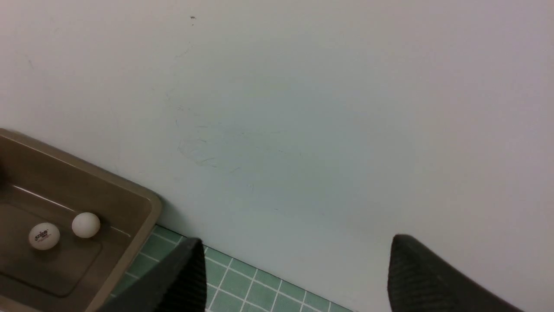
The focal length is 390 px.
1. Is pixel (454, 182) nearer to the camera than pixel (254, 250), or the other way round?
pixel (454, 182)
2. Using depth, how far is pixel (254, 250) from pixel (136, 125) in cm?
28.0 cm
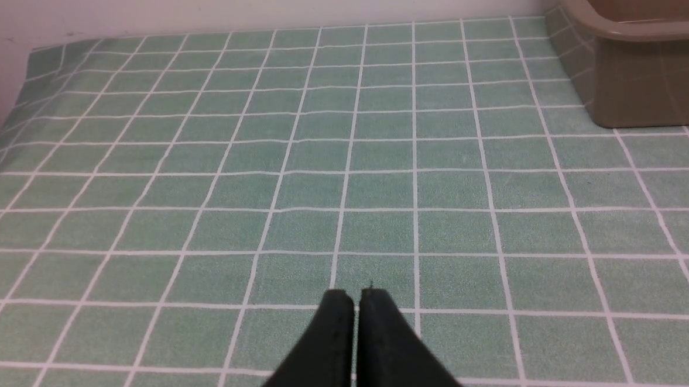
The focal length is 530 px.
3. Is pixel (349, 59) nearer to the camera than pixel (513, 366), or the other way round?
pixel (513, 366)
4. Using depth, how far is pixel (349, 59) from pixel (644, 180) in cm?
27.3 cm
